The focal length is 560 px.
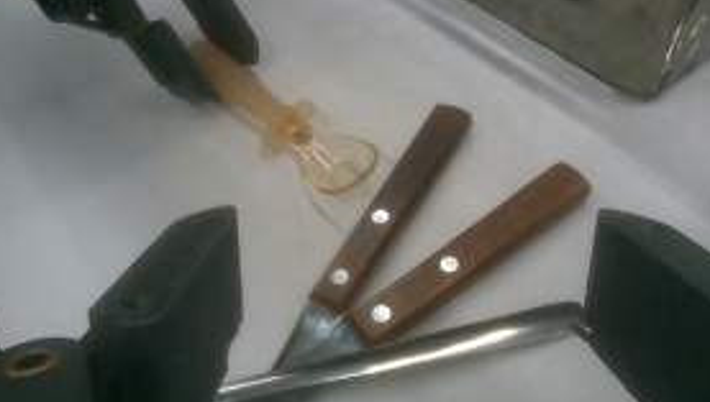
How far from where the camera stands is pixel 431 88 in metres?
0.246

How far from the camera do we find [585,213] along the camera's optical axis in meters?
0.197

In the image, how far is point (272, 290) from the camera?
7.64 inches

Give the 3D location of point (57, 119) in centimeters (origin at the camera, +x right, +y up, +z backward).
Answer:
(-14.1, 3.9, -26.5)

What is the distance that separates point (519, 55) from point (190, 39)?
166mm

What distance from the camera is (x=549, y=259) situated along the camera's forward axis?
0.188 meters

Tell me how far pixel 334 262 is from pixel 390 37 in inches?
5.32

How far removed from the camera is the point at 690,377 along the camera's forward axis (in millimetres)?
73

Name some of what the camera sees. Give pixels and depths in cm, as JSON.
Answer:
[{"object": "steel spoon handle", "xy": [424, 352], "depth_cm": 16.6}]

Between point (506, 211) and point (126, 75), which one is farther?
point (126, 75)

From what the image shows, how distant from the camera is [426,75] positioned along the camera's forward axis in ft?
0.828

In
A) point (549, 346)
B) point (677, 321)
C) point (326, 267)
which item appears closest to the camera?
point (677, 321)

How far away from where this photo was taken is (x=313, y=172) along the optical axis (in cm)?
22.5

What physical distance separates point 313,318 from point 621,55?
0.514 feet

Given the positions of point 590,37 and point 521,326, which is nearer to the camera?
point 521,326

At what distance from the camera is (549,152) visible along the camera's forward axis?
217mm

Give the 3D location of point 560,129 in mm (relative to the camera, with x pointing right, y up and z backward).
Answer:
(83, 29, -223)

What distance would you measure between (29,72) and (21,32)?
0.137ft
